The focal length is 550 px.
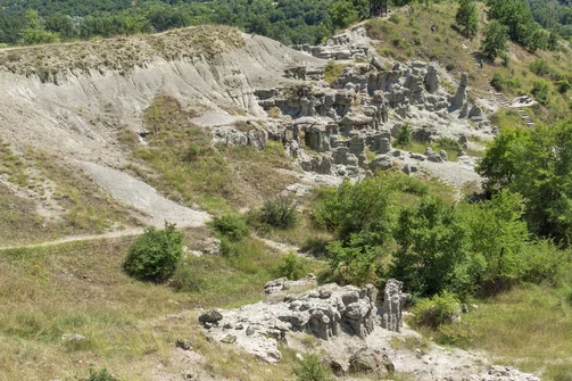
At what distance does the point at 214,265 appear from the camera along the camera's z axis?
26237 millimetres

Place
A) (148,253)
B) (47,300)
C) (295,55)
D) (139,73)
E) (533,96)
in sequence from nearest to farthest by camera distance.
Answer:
(47,300) → (148,253) → (139,73) → (295,55) → (533,96)

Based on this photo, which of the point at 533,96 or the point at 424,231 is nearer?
the point at 424,231

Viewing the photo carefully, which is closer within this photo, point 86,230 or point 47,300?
point 47,300

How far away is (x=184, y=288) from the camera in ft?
77.0

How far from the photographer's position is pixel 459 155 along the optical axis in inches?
1981

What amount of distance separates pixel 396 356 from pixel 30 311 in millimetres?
12166

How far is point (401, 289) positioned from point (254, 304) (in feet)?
21.4

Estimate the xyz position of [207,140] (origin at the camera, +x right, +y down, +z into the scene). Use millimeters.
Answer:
(-5345, -3411, 37512)

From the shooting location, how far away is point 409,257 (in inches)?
979

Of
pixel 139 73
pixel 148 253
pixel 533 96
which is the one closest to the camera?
pixel 148 253

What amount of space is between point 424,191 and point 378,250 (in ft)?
50.3

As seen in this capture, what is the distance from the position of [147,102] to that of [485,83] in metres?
42.7

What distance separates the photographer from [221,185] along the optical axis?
34.4m

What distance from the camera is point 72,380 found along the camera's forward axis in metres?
13.4

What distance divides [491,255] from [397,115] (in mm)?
28257

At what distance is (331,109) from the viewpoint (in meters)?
46.5

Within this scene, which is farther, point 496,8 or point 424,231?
point 496,8

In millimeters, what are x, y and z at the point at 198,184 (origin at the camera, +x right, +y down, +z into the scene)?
(-5394, -354, 33972)

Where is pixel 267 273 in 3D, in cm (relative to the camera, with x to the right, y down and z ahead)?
(-87, 398, 2654)

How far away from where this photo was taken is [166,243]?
24.2m

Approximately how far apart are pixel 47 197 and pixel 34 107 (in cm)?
990

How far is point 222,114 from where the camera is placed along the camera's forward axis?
135ft
